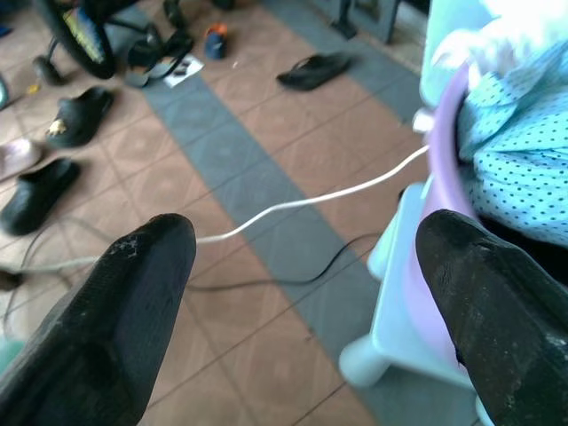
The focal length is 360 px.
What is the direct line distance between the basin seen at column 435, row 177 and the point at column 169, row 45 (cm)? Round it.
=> About 121 cm.
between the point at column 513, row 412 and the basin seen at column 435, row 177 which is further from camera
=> The basin seen at column 435, row 177.
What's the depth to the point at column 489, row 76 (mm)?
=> About 269 mm.
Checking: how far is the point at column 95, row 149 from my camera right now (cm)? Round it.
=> About 106 cm.
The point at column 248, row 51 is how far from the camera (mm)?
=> About 1198 mm.
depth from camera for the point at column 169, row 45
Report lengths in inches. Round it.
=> About 48 in.
